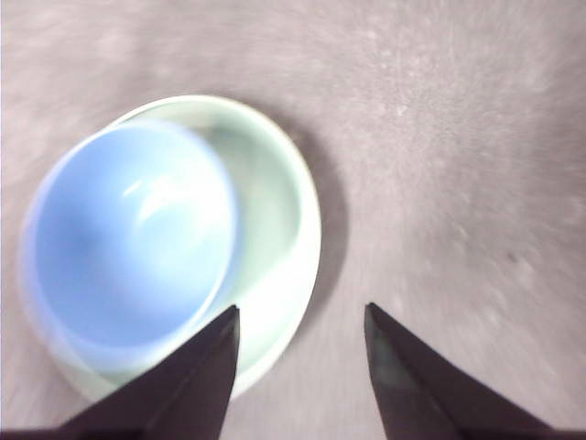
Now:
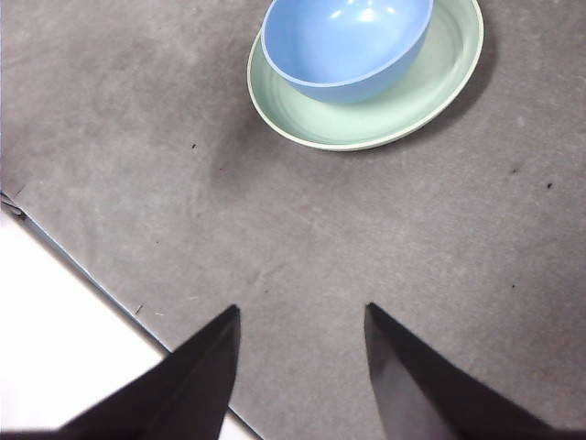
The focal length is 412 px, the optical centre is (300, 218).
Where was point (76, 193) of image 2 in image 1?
out of view
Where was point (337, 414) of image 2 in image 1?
out of view
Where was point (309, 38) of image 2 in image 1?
[109, 231]
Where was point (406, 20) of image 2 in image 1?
[221, 191]
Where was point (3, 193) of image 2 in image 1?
out of view
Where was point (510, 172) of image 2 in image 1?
hidden
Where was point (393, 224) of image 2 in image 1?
out of view
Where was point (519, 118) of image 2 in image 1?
[395, 302]
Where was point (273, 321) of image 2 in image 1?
out of view
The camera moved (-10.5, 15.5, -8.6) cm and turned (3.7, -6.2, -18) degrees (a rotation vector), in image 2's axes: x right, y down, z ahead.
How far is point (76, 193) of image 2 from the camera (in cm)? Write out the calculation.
Match in image 1: out of view, so can't triangulate
Depth ≈ 42.1 cm
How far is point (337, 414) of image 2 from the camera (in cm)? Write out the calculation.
Match in image 1: out of view, so can't triangulate
Depth ≈ 27.5 cm
